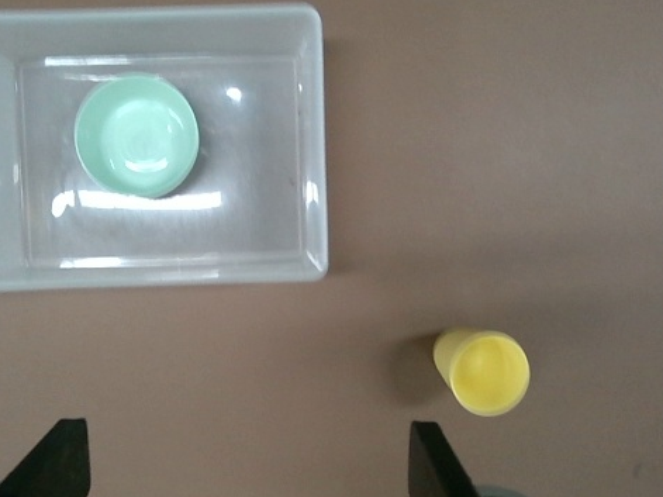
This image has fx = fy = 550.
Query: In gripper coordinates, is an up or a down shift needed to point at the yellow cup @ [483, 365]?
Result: down
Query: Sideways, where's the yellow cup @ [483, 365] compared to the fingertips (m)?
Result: right 0.207
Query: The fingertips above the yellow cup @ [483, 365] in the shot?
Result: no
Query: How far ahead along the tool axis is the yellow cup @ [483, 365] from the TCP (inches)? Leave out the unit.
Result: 14.4
